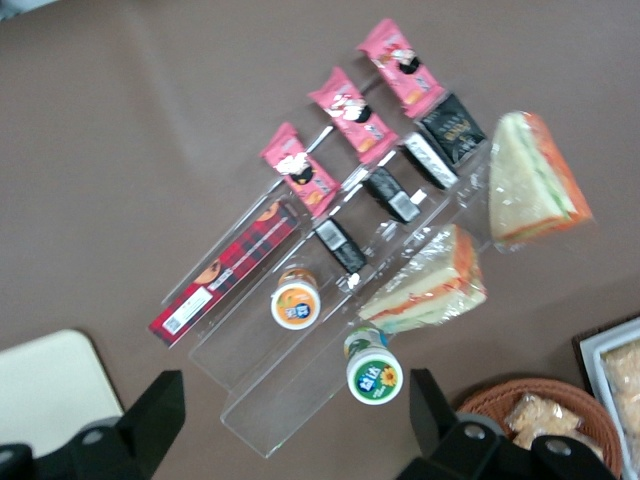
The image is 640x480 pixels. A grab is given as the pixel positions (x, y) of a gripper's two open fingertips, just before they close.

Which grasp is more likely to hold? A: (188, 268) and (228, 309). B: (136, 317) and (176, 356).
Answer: A

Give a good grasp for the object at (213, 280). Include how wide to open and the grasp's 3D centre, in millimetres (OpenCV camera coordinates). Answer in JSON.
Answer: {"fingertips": [[210, 255], [243, 287]], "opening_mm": 61, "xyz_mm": [-130, 41, 516]}

